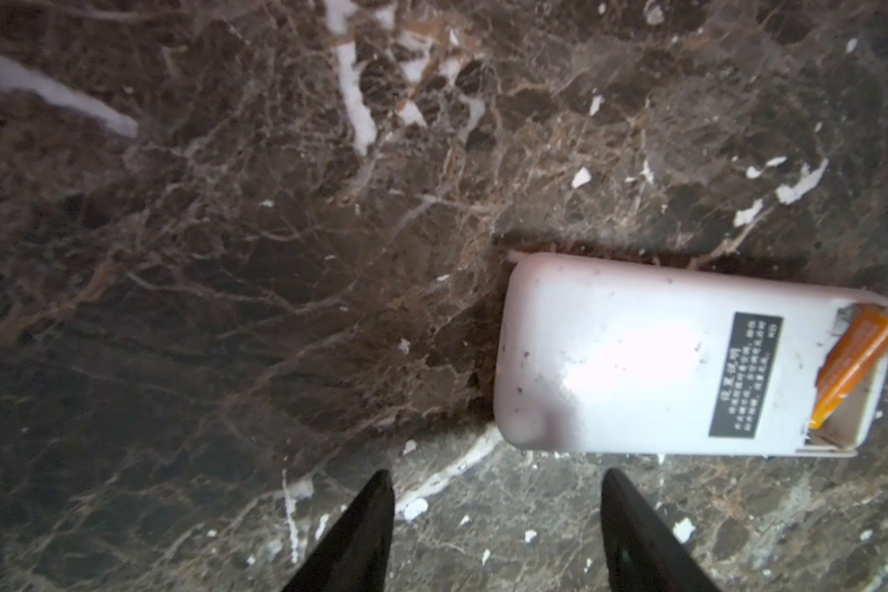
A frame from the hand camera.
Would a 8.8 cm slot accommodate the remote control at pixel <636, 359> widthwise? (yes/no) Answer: yes
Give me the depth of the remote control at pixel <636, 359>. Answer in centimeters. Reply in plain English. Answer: Along the camera's viewing axis, the remote control at pixel <636, 359> is 10.6 cm out.
